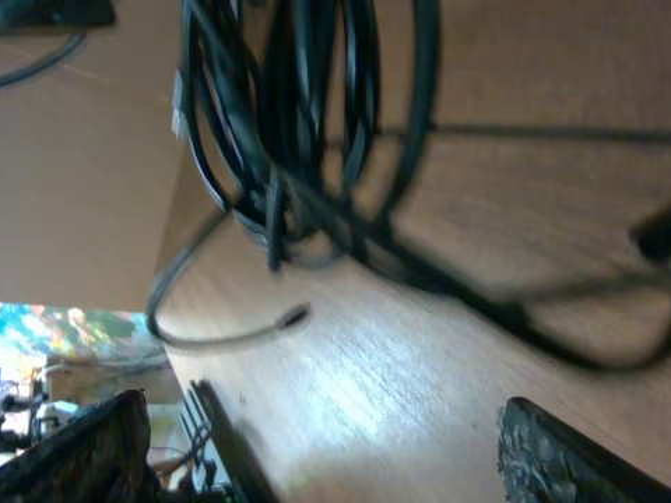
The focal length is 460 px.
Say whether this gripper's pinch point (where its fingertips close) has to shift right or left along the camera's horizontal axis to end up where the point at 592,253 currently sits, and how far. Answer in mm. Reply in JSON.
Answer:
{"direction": "right", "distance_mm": 131}

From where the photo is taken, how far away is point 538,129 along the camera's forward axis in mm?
264

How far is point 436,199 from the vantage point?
319 millimetres

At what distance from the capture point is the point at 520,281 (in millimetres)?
259

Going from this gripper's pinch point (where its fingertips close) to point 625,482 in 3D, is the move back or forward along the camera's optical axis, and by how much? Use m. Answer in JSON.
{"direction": "back", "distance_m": 0.034}

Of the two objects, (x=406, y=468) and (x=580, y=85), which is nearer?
(x=580, y=85)

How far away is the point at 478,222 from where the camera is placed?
11.34 inches

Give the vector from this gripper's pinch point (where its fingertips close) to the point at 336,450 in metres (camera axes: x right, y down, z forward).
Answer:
(0.002, 0.127, 0.273)

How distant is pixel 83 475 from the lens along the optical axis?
7.0 cm

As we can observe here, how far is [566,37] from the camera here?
0.846 feet

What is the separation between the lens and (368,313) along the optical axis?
36.0 cm

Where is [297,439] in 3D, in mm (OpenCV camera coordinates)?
(-35, 172, 414)

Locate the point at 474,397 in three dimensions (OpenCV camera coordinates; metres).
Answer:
(0.083, 0.088, 0.273)

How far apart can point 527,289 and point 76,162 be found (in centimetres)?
75.0

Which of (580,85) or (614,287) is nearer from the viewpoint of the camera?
(614,287)

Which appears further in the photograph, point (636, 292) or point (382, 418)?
point (382, 418)

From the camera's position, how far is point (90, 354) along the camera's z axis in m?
2.444

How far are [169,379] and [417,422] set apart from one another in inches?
99.74

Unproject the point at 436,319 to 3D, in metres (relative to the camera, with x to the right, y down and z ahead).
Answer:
(0.067, 0.045, 0.304)

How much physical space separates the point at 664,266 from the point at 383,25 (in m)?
0.302

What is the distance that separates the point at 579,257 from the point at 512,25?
158 mm

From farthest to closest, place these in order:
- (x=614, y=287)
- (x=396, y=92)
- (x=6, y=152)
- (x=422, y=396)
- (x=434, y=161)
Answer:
(x=6, y=152) > (x=396, y=92) > (x=434, y=161) > (x=422, y=396) > (x=614, y=287)

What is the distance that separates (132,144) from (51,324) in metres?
2.018

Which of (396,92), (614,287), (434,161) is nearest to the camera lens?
(614,287)

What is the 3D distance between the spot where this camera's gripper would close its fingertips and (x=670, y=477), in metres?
0.182

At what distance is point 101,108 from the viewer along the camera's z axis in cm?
73.9

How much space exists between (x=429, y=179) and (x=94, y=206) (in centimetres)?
66.9
